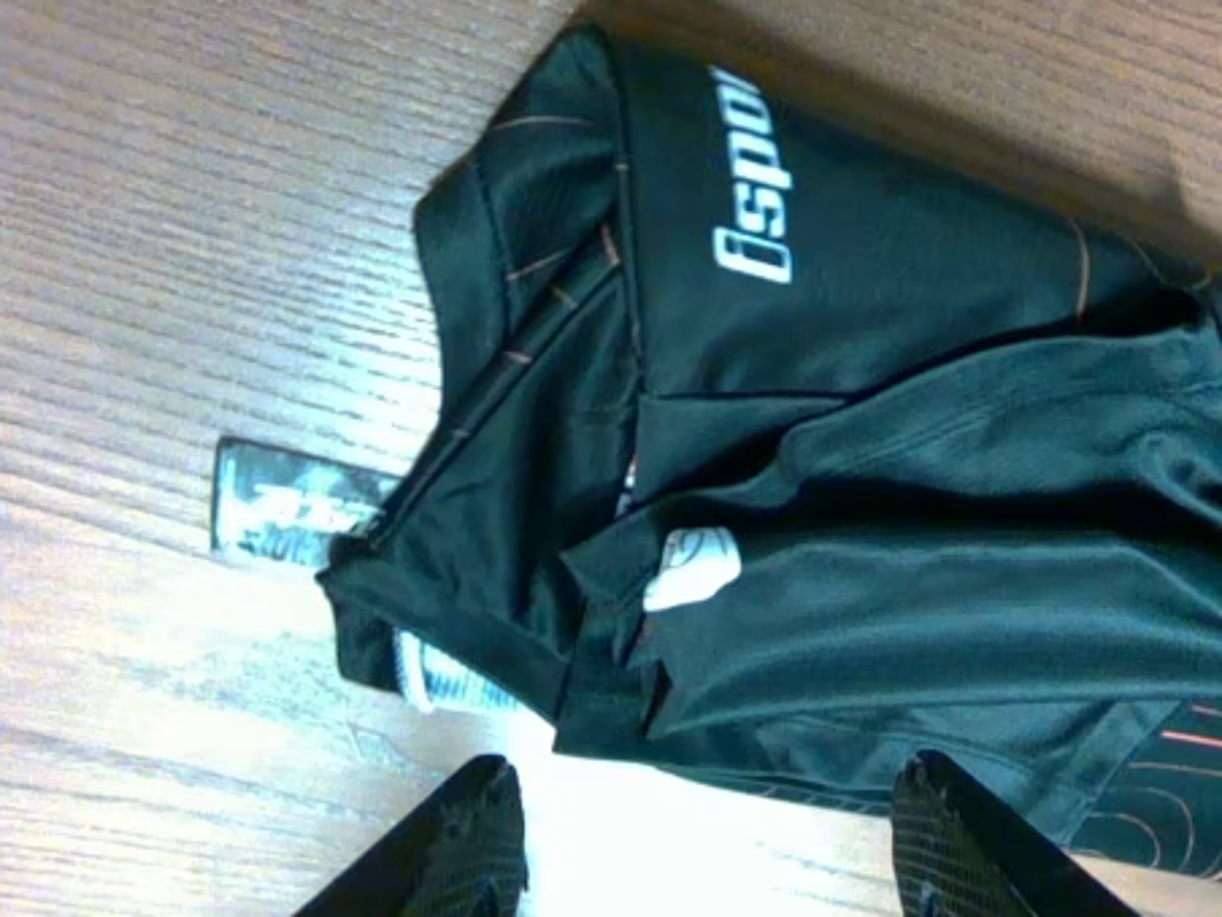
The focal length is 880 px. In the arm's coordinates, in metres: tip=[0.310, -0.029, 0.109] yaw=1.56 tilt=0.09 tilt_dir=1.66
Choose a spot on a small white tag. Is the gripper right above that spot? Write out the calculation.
Small white tag: pixel (698, 553)
Spot straight below the gripper: (667, 452)
Error right in the picture ≈ 0.006 m
Error up in the picture ≈ -0.022 m
Picture right, in the arm's axes = (cos(yaw), sin(yaw)) = (cos(1.56), sin(1.56)) = (0.011, 1.000)
Picture up, in the arm's axes = (-sin(yaw), cos(yaw)) = (-1.000, 0.011)
Move = error right × picture right + error up × picture up = 0.006 × (0.011, 1.000) + (-0.022) × (-1.000, 0.011) = (0.022, 0.006) m
New position = tip + move = (0.310, -0.029) + (0.022, 0.006) = (0.332, -0.023) m
Distance to move = √(0.022² + 0.006²) = 0.023 m
Lined up (within 0.02 m)? 0.023 ≥ 0.02, so no
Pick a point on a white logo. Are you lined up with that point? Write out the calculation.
White logo: pixel (752, 255)
Spot straight below the gripper: (667, 452)
Error right in the picture ≈ 0.017 m
Error up in the picture ≈ 0.040 m
Picture right, in the arm's axes = (cos(yaw), sin(yaw)) = (cos(1.56), sin(1.56)) = (0.011, 1.000)
Picture up, in the arm's axes = (-sin(yaw), cos(yaw)) = (-1.000, 0.011)
Move = error right × picture right + error up × picture up = 0.017 × (0.011, 1.000) + 0.040 × (-1.000, 0.011) = (-0.040, 0.017) m
New position = tip + move = (0.310, -0.029) + (-0.040, 0.017) = (0.270, -0.012) m
Distance to move = √((-0.040)² + 0.017²) = 0.043 m
Lined up (within 0.02 m)? 0.043 ≥ 0.02, so no
